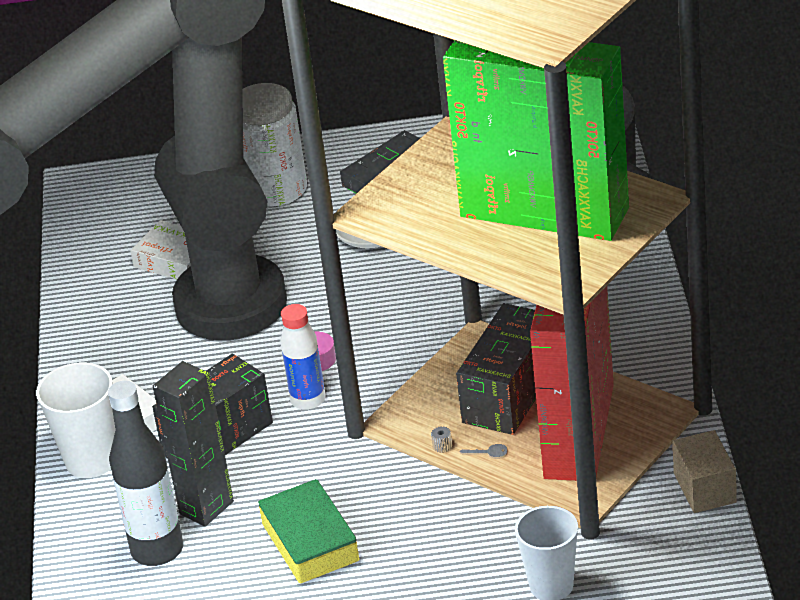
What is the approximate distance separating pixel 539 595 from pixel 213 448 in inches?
15.70

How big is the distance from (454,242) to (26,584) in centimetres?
158.6

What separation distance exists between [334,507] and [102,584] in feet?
0.878

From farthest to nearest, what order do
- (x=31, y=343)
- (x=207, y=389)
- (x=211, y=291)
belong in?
(x=31, y=343), (x=211, y=291), (x=207, y=389)

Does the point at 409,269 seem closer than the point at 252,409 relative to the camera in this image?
No

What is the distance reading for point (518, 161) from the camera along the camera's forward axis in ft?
8.857

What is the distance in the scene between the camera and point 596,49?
2633 mm

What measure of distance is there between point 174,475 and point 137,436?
130mm

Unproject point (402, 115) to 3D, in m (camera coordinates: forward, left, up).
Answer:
(5.016, -0.005, 0.358)

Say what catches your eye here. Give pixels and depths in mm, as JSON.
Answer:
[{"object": "key", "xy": [491, 451], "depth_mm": 2929}]

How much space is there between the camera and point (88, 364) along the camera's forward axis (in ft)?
9.709

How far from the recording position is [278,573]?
111.10 inches

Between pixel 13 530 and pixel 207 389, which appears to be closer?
pixel 207 389

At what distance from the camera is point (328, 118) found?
16.516 ft

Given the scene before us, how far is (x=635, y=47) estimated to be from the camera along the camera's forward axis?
5120 mm

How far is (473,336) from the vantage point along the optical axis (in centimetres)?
309.6

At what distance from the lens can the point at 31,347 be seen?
14.989 ft

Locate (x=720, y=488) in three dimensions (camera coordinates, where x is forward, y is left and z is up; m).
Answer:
(2.816, -0.349, -0.205)
